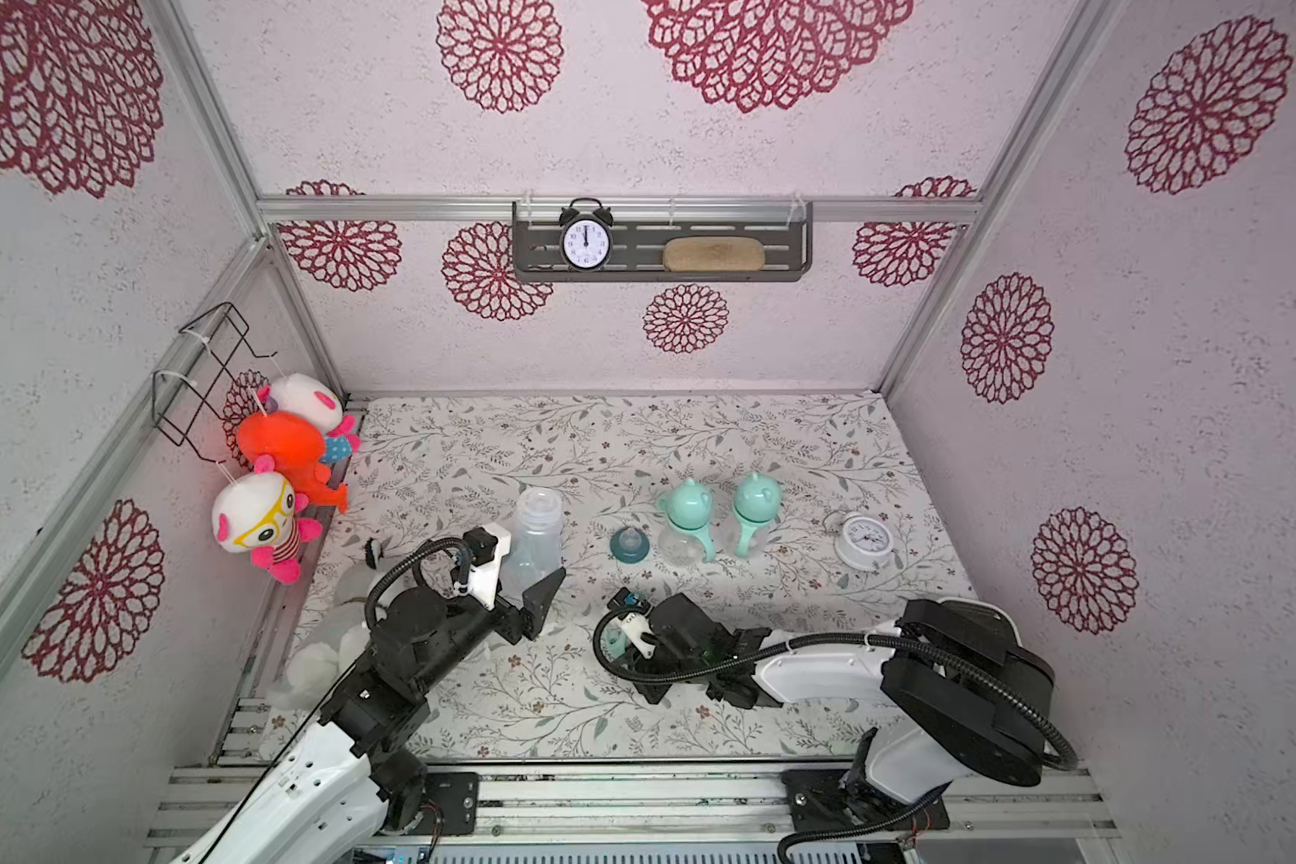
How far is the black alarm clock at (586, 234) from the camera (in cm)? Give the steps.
Physical span ~ 13.0 cm
Edge pixels: (586, 194), (586, 274)
Span in the image = 274 - 194 = 80 px
Focal length ~ 580 px
Distance from the camera = focal length * physical span / span in the image = 580 * 13.0 / 80 = 94.2 cm
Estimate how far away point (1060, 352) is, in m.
0.83
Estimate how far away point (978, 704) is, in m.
0.45
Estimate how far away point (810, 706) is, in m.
0.84
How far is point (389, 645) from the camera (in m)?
0.54
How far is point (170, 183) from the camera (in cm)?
78.1
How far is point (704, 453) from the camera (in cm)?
114.5
